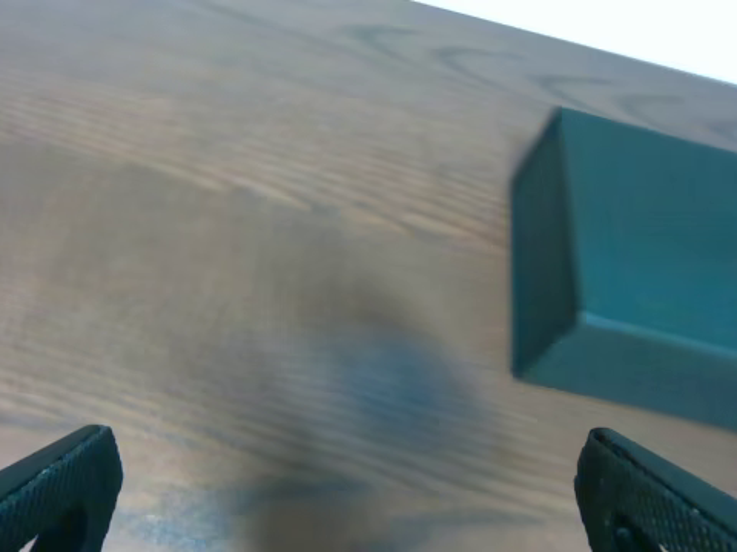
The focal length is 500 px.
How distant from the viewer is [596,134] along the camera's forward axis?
1.137ft

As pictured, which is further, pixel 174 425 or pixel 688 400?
pixel 688 400

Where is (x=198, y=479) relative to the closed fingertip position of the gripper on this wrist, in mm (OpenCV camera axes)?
(-82, 70, 155)

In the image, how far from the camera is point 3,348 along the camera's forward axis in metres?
0.264

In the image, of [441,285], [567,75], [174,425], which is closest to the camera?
[174,425]

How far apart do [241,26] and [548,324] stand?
39.8 cm

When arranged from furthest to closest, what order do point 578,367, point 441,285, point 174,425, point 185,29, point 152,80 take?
point 185,29 > point 152,80 > point 441,285 > point 578,367 > point 174,425

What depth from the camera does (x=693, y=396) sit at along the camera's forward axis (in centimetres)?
30.0

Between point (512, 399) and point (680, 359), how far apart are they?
94mm

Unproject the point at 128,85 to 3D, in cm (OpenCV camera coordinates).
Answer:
(-19.9, -15.8, 40.0)

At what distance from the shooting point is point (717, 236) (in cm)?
30.8

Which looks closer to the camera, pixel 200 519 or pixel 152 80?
pixel 200 519

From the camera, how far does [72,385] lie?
261 mm

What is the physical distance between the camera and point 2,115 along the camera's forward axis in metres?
0.355

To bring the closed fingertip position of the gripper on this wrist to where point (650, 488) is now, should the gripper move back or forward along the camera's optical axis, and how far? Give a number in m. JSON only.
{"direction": "back", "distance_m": 0.020}

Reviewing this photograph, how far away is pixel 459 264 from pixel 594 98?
0.298m

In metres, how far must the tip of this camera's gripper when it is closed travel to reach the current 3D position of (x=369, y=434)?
0.195

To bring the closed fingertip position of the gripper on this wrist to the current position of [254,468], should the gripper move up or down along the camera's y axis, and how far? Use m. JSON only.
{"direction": "down", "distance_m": 0.067}

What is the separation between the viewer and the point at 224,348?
0.956 ft

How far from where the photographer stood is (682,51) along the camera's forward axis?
1.992 feet

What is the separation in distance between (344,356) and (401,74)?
12.14 inches

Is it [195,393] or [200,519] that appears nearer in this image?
[200,519]

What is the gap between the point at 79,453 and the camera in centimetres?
8.0

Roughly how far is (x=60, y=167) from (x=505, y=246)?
12.96 inches

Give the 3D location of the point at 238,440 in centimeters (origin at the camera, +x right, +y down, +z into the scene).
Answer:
(-7.0, 8.9, 26.5)

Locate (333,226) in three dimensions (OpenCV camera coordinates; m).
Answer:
(-0.026, -0.036, 0.361)

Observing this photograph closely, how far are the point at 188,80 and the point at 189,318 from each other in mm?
232
